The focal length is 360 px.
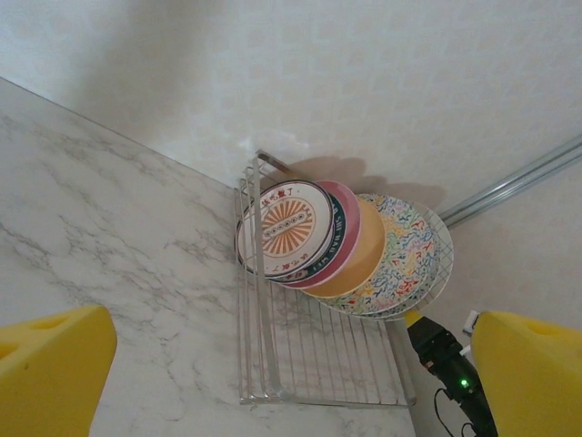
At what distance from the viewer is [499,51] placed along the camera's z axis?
20.72 inches

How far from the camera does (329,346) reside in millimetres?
667

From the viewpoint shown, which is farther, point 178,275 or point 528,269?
point 528,269

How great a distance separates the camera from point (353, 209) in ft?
1.86

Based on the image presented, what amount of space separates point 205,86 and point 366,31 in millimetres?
239

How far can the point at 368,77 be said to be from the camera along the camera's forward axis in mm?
538

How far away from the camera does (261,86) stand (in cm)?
53.2

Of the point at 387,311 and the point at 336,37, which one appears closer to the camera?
the point at 336,37

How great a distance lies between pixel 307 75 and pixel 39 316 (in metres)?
0.45

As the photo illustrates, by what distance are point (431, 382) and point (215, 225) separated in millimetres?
588

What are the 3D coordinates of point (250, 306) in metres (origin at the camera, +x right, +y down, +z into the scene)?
(-0.064, 0.145, 0.580)

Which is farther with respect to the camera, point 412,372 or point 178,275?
point 412,372

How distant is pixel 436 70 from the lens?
0.54 m

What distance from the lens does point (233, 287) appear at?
575 millimetres

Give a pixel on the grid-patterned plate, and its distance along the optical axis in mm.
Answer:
(444,248), 636 mm

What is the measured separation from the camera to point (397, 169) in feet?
2.36

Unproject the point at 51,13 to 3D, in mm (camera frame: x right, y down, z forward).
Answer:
(-286, -244, 423)

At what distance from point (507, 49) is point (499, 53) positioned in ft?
0.04

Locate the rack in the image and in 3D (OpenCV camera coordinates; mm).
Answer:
(309, 360), at (34, 246, 610)
